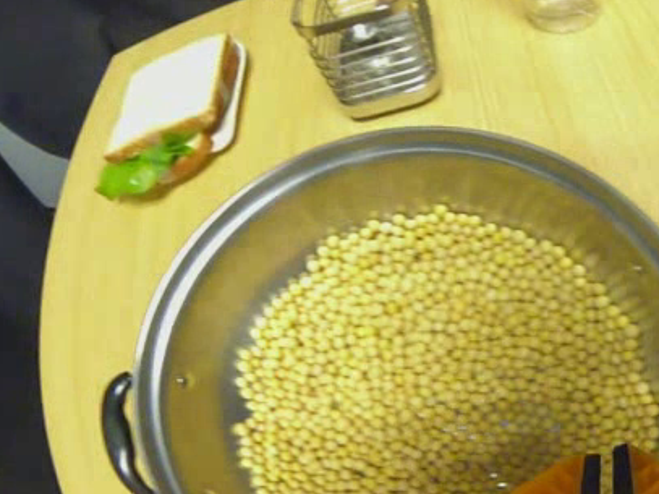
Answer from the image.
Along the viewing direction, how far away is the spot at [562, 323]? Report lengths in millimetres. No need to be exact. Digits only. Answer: 233
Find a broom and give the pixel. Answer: not in frame
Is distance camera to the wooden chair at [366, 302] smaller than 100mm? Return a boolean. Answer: not visible
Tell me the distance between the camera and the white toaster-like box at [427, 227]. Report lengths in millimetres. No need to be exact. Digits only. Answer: not in this picture
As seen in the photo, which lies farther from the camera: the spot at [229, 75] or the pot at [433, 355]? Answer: spot at [229, 75]
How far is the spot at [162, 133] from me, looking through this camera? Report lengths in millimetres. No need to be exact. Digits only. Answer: 401
